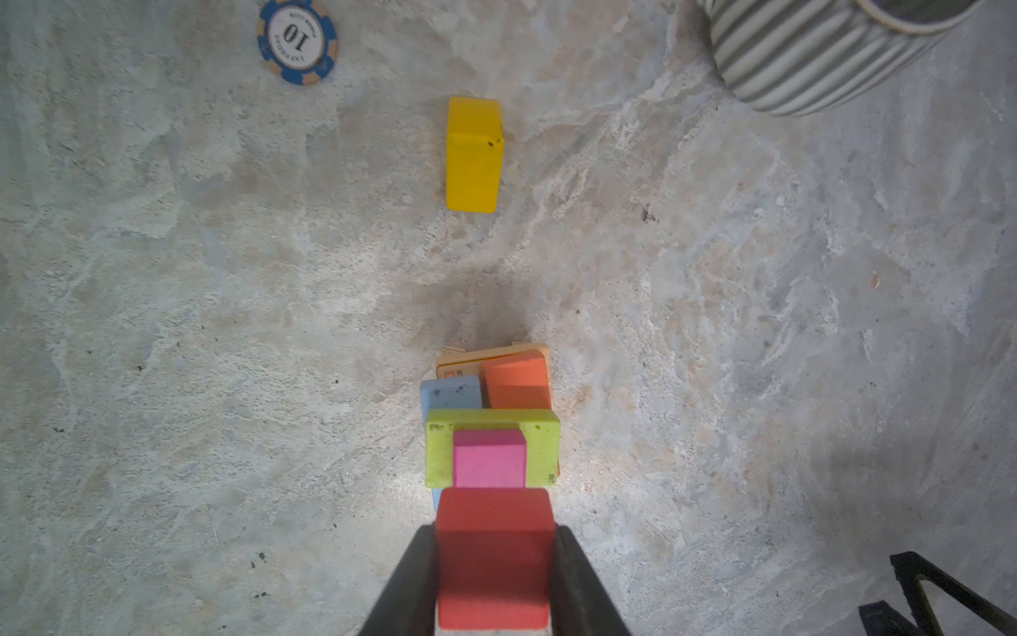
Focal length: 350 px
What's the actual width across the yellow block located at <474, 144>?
0.029 m.
